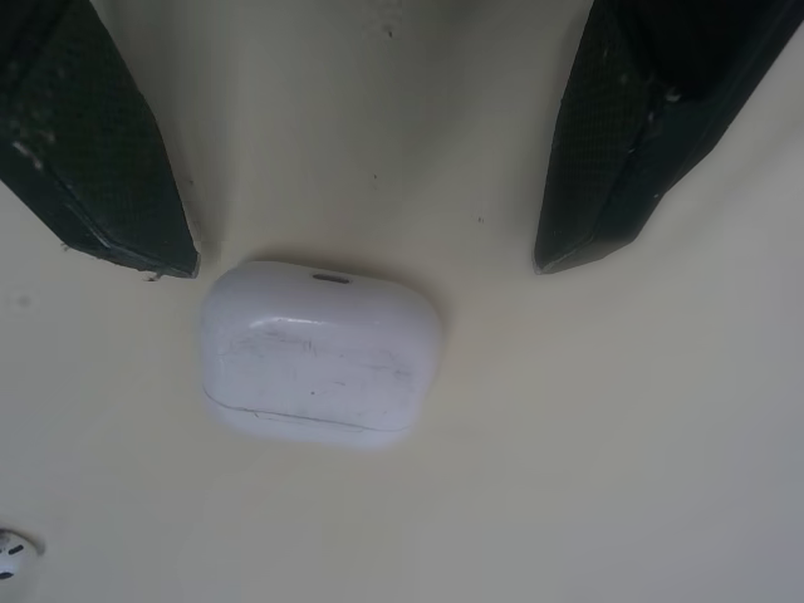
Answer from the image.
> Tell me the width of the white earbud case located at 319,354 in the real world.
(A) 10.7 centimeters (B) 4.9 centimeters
(B)
